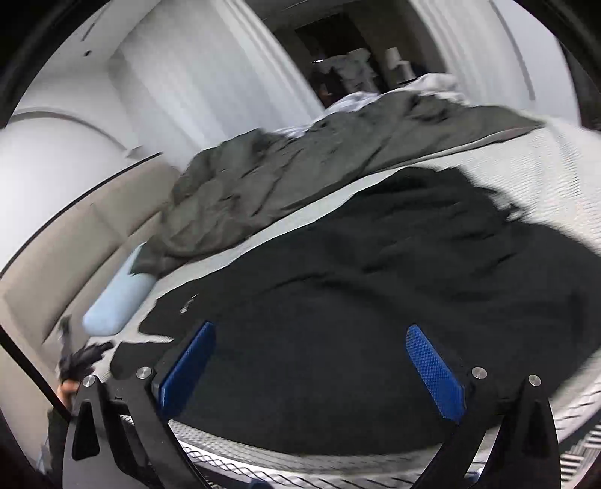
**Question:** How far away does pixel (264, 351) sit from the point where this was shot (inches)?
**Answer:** 10.3

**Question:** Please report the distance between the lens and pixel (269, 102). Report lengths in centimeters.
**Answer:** 151.9

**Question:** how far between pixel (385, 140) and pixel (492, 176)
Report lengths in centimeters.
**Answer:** 36.5

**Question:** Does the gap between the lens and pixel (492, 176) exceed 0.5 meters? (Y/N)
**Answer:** N

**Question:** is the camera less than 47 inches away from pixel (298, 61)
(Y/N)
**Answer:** N

